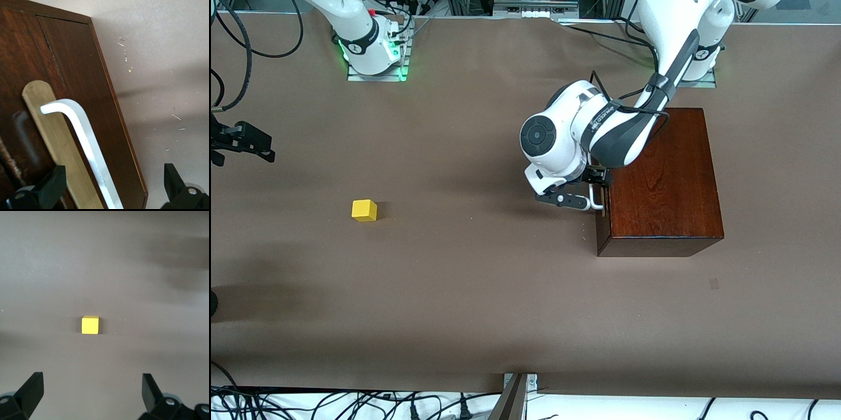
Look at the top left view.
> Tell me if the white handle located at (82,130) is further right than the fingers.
no
